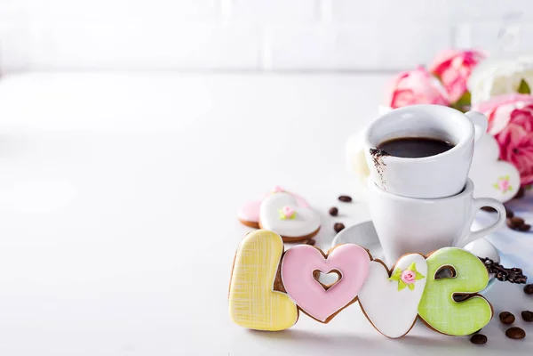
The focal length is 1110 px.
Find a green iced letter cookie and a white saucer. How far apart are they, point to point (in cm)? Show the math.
Green iced letter cookie: at (451, 285), depth ~ 71.7 cm
White saucer: at (376, 249), depth ~ 81.8 cm
Difference in the image plane ~ 4.2 cm
Depth difference = 81.8 - 71.7 = 10.1 cm
Straight-line distance = sqrt(difference in the image plane**2 + depth difference**2) = sqrt(4.2**2 + 10.1**2) = 10.9 cm
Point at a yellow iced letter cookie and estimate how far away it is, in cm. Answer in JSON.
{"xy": [259, 285], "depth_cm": 71.9}
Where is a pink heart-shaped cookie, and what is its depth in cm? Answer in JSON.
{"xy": [324, 263], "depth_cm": 71.5}
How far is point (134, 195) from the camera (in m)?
0.95
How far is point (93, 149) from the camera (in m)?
1.07
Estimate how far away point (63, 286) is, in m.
0.79
